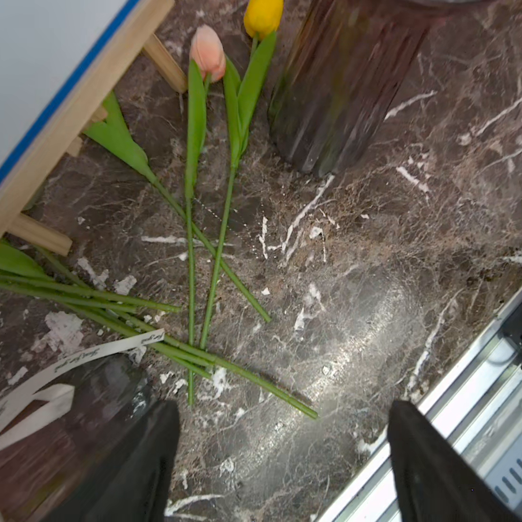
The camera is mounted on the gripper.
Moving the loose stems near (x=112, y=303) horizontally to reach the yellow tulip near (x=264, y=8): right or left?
right

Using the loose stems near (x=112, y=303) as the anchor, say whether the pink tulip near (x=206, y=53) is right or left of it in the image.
right

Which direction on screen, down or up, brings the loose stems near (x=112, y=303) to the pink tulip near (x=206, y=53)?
up

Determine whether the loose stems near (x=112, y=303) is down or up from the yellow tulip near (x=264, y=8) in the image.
down

